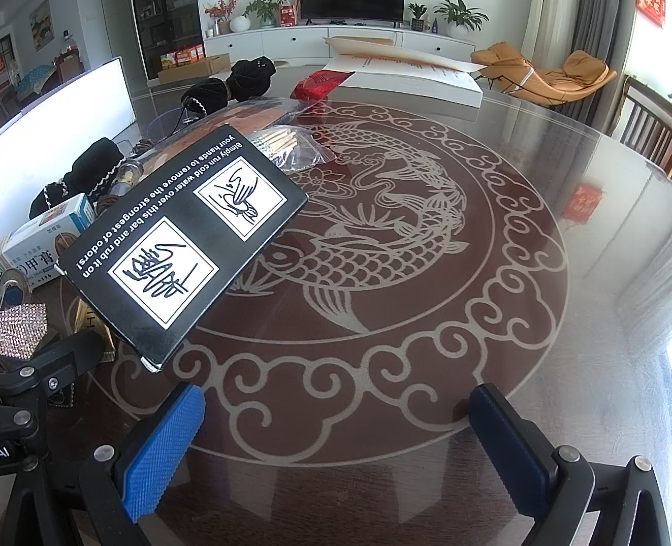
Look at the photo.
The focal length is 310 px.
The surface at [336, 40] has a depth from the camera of 13.4 in.
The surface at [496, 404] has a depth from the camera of 3.4 in.
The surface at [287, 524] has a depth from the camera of 3.1 in.
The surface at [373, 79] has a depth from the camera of 13.0 in.
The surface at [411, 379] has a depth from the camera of 4.5 in.
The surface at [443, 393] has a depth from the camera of 4.3 in.
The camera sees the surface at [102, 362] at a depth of 4.5 in.
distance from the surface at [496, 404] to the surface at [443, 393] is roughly 1.0 in
